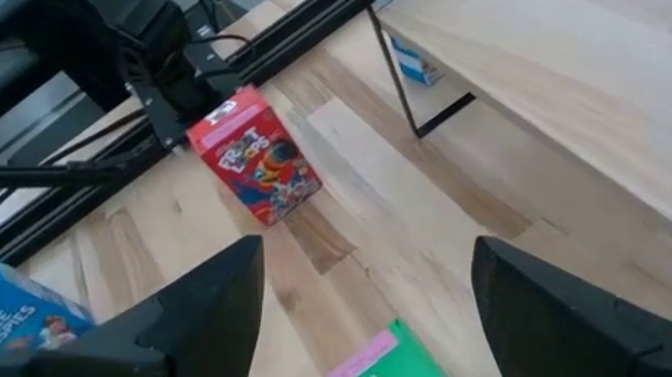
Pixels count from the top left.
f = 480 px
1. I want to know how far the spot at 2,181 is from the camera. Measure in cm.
52.4cm
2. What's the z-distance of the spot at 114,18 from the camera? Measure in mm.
491mm
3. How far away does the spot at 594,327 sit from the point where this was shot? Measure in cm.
6.6cm
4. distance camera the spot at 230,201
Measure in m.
0.526m
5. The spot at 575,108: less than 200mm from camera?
No
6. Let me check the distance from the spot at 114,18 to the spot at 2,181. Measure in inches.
8.8in
